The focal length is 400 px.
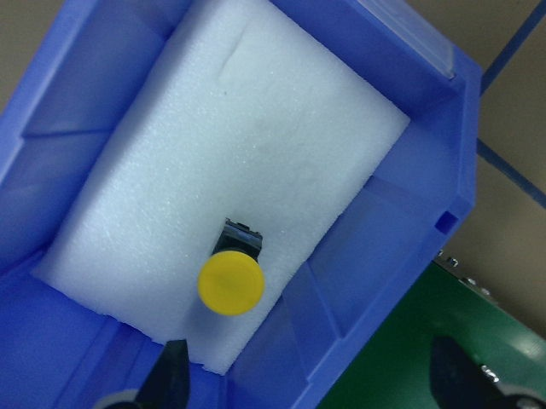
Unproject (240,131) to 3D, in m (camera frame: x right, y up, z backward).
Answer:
(-0.025, 0.053, -0.281)

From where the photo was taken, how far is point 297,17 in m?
0.268

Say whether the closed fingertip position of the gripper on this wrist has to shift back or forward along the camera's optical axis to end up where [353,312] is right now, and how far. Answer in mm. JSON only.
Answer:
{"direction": "forward", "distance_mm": 49}

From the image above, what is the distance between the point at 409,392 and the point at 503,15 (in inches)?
11.82

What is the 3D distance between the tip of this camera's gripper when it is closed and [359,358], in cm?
14.3

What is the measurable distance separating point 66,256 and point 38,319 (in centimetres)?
4.7

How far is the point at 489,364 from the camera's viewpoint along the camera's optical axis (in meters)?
0.297

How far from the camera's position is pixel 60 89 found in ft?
0.593

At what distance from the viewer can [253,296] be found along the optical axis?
22.4cm

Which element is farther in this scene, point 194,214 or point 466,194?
point 194,214

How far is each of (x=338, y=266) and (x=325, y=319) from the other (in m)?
0.042

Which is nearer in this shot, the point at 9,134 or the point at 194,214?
the point at 9,134

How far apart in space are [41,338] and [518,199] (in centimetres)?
38.5

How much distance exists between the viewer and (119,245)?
0.291 m

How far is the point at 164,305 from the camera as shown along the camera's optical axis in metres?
0.304

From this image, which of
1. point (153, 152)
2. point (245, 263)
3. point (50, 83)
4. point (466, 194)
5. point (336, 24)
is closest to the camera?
point (50, 83)

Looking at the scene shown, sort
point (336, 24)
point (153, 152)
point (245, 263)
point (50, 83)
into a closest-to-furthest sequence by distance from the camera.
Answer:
point (50, 83), point (245, 263), point (336, 24), point (153, 152)

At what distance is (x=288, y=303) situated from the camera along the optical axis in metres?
0.287

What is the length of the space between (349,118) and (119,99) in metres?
0.157

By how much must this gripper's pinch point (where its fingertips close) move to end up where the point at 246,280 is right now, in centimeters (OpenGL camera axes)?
(-2.9, 1.5, -6.2)

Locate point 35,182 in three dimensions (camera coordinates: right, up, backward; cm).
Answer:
(-13.0, 1.3, -21.4)

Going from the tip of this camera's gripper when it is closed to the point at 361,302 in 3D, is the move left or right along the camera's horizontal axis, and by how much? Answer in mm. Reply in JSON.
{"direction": "right", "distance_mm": 33}

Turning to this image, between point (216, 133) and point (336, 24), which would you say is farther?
point (216, 133)

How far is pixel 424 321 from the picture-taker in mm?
284

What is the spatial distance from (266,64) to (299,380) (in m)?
0.203

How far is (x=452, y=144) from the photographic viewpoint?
222 millimetres

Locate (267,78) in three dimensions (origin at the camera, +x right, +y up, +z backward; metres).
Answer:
(-0.006, 0.089, -0.275)
